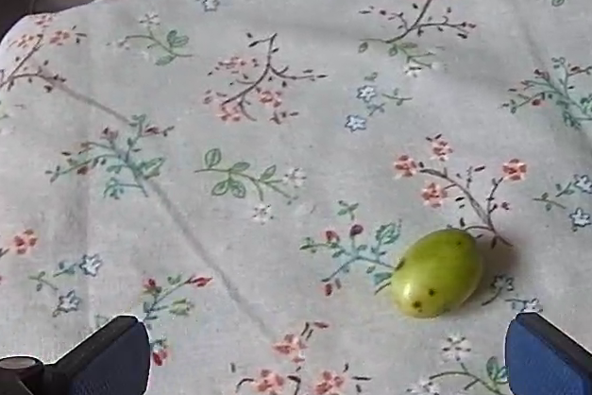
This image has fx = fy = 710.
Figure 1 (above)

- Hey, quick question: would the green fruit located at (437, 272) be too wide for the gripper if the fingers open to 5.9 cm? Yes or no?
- No.
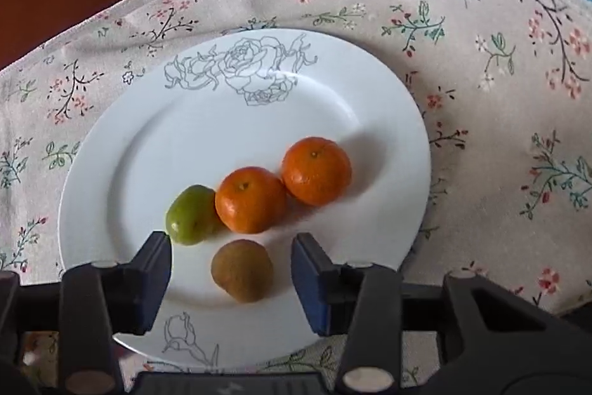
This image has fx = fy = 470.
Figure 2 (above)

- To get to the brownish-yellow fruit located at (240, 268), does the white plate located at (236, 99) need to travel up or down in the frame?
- Down.
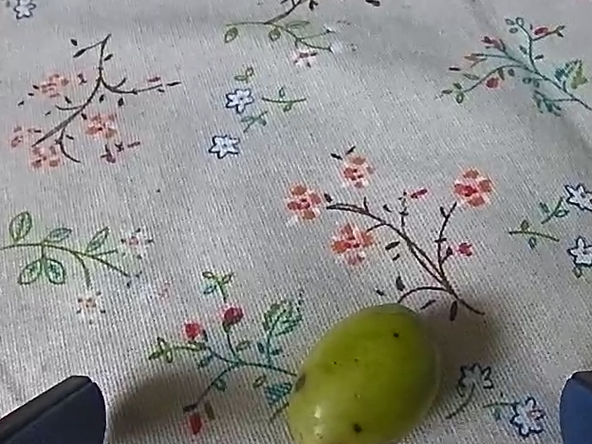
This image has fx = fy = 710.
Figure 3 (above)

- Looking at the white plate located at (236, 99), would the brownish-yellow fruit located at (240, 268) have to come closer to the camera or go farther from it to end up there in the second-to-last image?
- Farther.
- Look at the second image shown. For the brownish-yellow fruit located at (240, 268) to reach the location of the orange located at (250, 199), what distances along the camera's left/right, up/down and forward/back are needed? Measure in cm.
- Right by 0.5 cm; up by 2.6 cm; forward by 2.0 cm.
